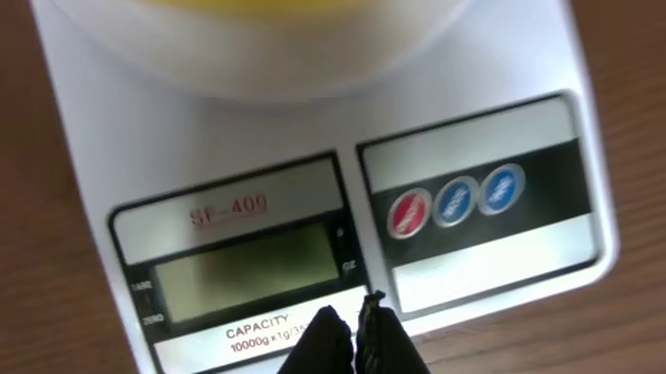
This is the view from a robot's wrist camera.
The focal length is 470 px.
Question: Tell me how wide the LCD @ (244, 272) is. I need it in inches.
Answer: approx. 0.7 inches

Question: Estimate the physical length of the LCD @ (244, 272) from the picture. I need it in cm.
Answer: approx. 5.1 centimetres

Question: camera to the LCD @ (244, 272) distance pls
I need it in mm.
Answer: approx. 136 millimetres

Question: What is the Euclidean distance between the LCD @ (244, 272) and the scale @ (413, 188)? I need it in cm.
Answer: approx. 5.5 centimetres

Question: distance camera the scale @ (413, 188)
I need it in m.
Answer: approx. 0.138 metres

